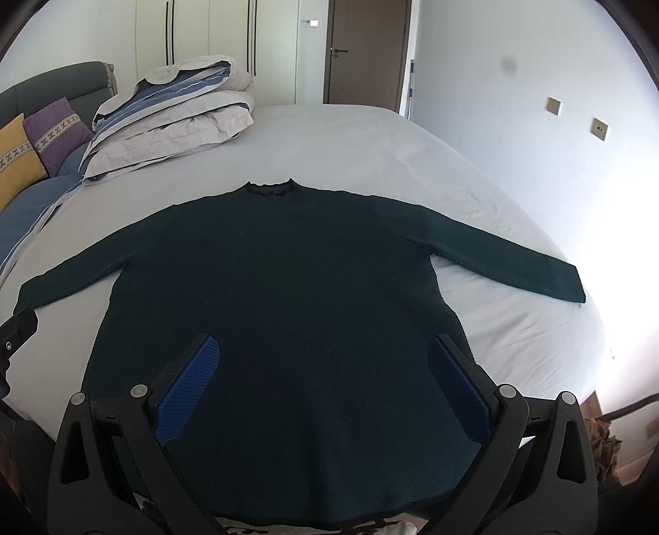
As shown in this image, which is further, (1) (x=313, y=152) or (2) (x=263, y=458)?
(1) (x=313, y=152)

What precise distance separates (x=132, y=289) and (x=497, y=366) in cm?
54.4

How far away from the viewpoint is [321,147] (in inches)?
29.01

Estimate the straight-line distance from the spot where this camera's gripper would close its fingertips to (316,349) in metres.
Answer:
0.16

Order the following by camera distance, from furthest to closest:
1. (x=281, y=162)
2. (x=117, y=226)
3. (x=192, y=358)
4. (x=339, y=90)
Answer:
(x=339, y=90) > (x=281, y=162) > (x=117, y=226) > (x=192, y=358)

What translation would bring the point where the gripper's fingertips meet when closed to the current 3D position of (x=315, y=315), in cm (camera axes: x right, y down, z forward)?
(-1.0, 1.9, 18.2)

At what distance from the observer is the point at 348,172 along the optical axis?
24.15 inches

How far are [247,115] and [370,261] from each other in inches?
26.69

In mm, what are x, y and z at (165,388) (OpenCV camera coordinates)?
(-55, 41, 70)

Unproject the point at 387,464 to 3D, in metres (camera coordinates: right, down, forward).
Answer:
(0.062, 0.188, 0.191)

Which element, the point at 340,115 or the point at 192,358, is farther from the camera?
the point at 340,115

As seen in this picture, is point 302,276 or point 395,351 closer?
point 395,351

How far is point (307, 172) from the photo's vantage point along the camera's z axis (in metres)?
0.60

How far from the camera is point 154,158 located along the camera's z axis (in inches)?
26.98

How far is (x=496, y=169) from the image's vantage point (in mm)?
1293

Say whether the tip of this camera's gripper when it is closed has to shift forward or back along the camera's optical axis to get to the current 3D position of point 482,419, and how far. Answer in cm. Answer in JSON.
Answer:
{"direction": "back", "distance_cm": 6.7}

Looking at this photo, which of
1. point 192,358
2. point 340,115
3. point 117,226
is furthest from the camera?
point 340,115

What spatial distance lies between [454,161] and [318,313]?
741 mm

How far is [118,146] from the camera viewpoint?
2.088ft

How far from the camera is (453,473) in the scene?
177mm

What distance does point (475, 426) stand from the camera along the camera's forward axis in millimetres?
65

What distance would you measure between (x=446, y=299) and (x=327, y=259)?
0.19 metres

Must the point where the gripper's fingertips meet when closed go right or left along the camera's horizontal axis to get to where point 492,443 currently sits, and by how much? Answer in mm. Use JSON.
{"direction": "right", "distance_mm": 45}

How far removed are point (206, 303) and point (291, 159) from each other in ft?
1.65

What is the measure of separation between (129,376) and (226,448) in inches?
6.08

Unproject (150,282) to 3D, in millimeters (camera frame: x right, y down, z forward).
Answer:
(-263, 19, 327)

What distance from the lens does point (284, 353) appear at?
27.4 centimetres
